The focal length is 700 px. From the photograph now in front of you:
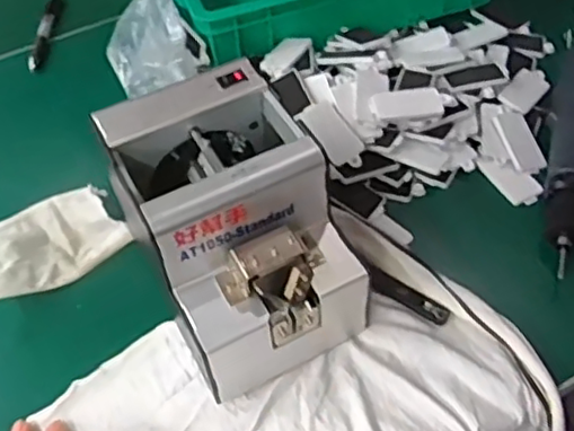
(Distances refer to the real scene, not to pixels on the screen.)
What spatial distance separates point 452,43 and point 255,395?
0.40m

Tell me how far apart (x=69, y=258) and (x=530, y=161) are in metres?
0.41

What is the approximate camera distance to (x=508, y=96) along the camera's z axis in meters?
0.66

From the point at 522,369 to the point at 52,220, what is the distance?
405 millimetres

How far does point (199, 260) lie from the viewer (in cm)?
47.1

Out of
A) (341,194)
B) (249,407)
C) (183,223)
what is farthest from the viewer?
(341,194)

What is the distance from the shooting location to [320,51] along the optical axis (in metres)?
0.71

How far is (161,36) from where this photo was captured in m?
0.65

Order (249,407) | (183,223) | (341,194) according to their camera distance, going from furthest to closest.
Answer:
(341,194) → (249,407) → (183,223)

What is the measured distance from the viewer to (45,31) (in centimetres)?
78.2

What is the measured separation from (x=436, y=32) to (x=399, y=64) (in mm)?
75

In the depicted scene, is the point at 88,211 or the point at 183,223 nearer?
the point at 183,223

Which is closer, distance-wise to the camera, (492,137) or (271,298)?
(271,298)

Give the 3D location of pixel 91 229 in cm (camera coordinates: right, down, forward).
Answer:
(-16.7, 1.2, 60.3)

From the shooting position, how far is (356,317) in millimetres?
530

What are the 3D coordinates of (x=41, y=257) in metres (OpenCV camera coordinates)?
(-0.204, 0.035, 0.584)

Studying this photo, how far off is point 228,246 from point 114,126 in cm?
11.6

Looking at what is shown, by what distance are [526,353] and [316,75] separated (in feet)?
1.04

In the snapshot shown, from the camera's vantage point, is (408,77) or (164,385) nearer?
(164,385)

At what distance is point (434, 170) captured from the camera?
0.61 metres

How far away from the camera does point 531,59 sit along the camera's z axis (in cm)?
70.7

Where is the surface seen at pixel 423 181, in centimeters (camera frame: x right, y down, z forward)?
(12.2, -3.1, 62.4)

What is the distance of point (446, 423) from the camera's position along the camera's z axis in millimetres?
481
